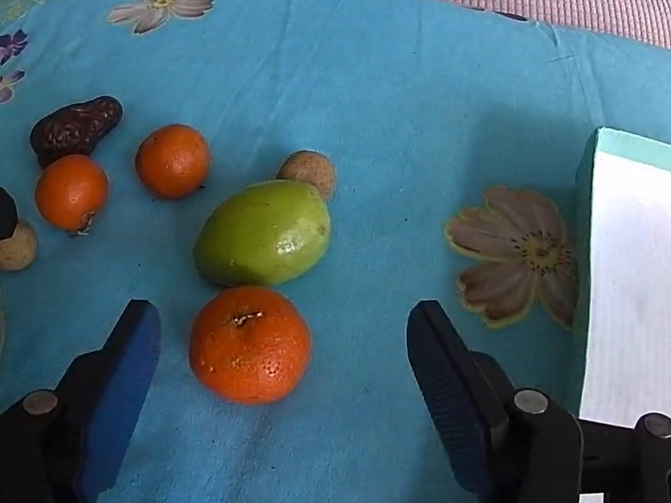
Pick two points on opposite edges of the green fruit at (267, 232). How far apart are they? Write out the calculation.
True span ~ 4.8 cm
Opposite edges: (200, 232), (331, 232)
Apparent span = 331 - 200 = 131 px
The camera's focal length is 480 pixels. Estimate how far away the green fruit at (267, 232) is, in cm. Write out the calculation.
Depth = focal length * true span / apparent span = 480 * 4.8 / 131 = 17.6 cm
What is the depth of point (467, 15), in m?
0.298
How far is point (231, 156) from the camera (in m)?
0.232
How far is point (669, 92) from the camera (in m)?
0.229
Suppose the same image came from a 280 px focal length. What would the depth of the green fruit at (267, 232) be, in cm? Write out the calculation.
Depth = focal length * true span / apparent span = 280 * 4.8 / 131 = 10.3 cm
